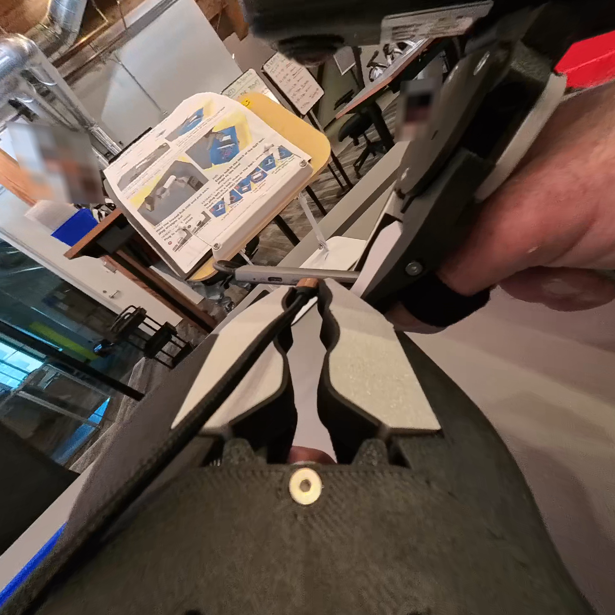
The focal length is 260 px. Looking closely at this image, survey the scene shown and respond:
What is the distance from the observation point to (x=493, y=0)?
2.83 inches

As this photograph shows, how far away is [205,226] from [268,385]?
1.356ft

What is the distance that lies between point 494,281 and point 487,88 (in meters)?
0.061

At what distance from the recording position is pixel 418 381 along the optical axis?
75mm

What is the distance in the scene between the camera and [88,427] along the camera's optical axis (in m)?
3.174

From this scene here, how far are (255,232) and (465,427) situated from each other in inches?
15.96

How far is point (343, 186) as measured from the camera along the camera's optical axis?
127.11 inches

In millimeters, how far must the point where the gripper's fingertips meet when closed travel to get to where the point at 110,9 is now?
4579

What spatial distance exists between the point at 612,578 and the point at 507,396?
0.095 meters

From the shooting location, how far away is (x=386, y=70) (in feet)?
7.415

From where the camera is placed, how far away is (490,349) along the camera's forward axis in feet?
0.730

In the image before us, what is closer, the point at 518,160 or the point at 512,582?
the point at 512,582

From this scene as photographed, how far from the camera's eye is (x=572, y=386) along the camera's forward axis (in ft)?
0.570

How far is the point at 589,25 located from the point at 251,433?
14.4 cm

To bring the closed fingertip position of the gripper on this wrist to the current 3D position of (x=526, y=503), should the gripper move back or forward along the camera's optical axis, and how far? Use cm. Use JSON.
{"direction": "back", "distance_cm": 9.3}

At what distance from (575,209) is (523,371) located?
169 mm

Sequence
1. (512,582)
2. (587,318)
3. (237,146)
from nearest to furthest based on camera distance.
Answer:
(512,582) → (587,318) → (237,146)

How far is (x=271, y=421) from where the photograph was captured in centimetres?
7.0

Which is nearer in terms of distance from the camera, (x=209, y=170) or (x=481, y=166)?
(x=481, y=166)

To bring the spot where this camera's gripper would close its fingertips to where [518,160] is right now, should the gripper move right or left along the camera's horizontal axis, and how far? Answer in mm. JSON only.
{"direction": "right", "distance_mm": 63}

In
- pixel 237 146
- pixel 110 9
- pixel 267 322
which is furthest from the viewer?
pixel 110 9

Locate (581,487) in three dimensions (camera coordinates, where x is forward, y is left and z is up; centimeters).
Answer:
(14.4, -15.3, -10.1)

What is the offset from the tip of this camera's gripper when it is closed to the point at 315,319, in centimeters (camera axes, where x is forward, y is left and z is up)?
(28.2, -1.3, -3.0)

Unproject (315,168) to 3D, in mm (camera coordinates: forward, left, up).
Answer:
(426, -13, 229)

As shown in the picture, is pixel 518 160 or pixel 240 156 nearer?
pixel 518 160

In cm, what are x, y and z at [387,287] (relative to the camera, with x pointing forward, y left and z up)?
(10.8, -3.4, 0.8)

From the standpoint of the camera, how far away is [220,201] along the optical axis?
1.419ft
